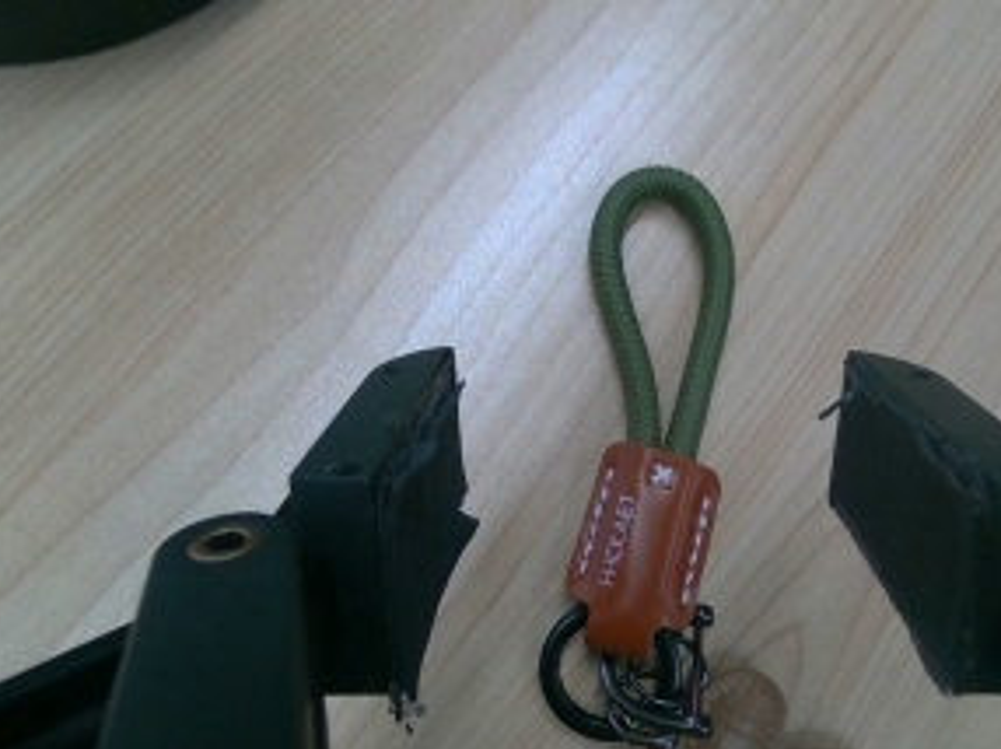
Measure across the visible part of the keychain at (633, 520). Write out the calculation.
Real size ≈ 12.1 cm
Edge pixels: (622, 741), (653, 168)
Size in pixels = √((653 - 622)² + (741 - 168)²) = 574 px
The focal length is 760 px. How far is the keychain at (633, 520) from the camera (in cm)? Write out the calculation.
Depth = focal length · real size / size in pixels = 760 · 12.1 / 574 = 16.0 cm
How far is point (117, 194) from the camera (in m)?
0.16
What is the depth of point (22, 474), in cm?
14.9
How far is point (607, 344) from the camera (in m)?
0.17
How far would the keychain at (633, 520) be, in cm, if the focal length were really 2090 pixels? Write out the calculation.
Depth = focal length · real size / size in pixels = 2090 · 12.1 / 574 = 44.1 cm
